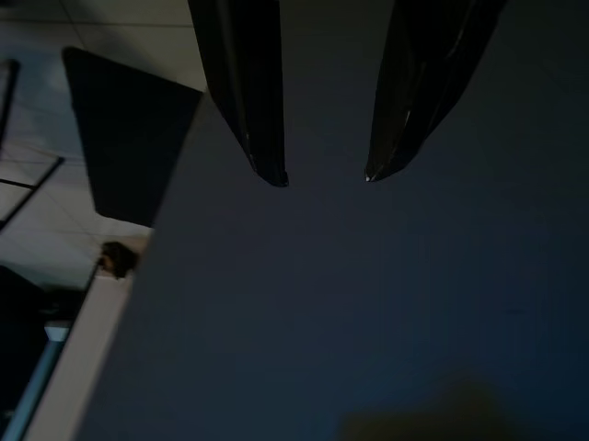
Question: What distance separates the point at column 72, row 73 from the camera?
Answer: 91.6 cm

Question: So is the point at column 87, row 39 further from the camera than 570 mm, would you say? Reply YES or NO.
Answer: YES

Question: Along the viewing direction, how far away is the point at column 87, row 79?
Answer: 92.3 cm

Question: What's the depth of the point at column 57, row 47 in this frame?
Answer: 87.4 cm

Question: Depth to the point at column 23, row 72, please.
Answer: 92.5 cm

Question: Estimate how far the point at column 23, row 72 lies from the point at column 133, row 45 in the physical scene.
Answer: 32.8 cm

